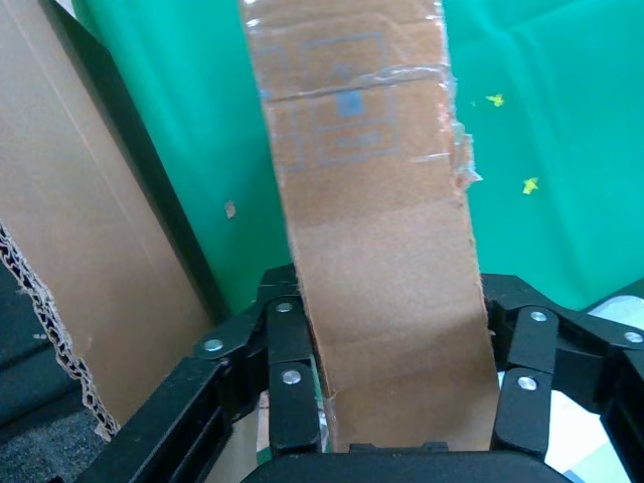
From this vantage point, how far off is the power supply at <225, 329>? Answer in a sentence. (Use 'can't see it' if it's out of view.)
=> can't see it
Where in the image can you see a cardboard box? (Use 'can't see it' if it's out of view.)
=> <379, 251>
